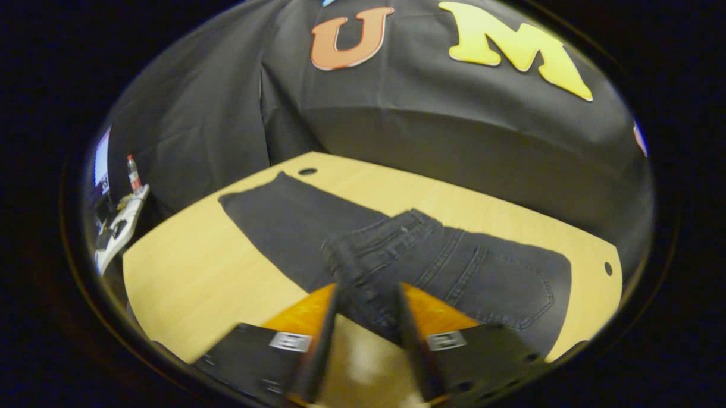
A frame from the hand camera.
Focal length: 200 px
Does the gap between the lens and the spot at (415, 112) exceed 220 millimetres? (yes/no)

yes

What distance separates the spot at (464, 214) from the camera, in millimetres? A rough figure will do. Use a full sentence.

In this image, the depth of the spot at (464, 214) is roughly 336 millimetres.

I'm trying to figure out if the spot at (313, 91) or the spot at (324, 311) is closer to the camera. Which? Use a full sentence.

The nearer to the camera, of the spot at (313, 91) and the spot at (324, 311), is the spot at (324, 311).

